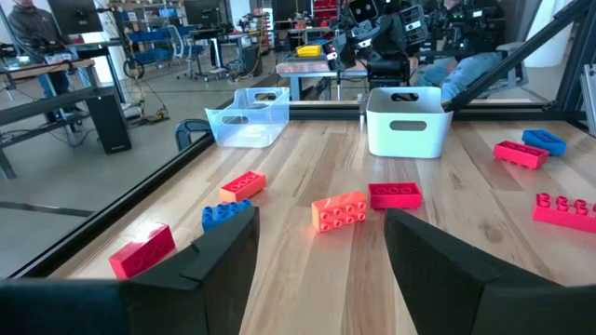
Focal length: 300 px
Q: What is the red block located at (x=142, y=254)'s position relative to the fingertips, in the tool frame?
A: It needs 0.176m to the left, 0.134m down and 0.166m forward.
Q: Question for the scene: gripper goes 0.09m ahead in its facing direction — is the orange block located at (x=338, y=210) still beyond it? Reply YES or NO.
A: YES
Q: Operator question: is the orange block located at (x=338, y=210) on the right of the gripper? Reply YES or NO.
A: YES
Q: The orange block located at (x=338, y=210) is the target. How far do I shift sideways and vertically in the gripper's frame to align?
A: The alignment correction needed for the orange block located at (x=338, y=210) in gripper coordinates is 0.034m to the right and 0.111m down.
